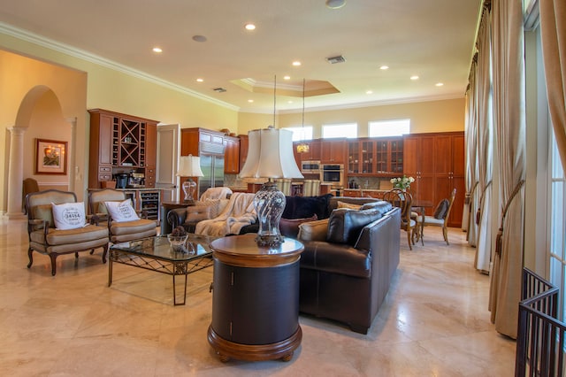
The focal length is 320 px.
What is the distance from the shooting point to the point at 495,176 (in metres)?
3.34

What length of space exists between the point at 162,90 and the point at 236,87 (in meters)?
1.73

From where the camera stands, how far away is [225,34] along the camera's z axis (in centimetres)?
482

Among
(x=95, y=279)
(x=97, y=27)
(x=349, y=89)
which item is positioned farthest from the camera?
(x=349, y=89)

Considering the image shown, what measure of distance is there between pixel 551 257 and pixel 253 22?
4.24 metres

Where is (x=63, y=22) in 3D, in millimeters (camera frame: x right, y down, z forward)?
(-3202, -2416, 4598)

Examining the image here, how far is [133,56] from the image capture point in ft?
19.1

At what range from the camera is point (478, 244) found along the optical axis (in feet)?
12.5

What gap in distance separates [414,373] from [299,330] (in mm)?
708

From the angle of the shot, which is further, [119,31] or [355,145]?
[355,145]

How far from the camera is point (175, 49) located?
5.44 meters

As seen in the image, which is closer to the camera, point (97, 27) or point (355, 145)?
point (97, 27)

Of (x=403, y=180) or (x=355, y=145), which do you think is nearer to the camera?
(x=403, y=180)

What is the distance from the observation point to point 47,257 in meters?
4.21

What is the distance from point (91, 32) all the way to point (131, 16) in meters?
1.03

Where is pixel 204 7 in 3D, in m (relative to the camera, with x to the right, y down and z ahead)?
(-1.01, -2.32, 4.05)

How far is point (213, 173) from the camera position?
8.16 metres

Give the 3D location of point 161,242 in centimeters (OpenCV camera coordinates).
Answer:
(-132, 59, 343)

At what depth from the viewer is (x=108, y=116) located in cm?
598

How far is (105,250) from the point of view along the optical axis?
4.00m

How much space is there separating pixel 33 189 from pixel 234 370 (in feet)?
30.2

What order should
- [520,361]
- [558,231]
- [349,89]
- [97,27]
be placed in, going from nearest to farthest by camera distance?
[520,361] < [558,231] < [97,27] < [349,89]

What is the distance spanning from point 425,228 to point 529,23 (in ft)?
19.0
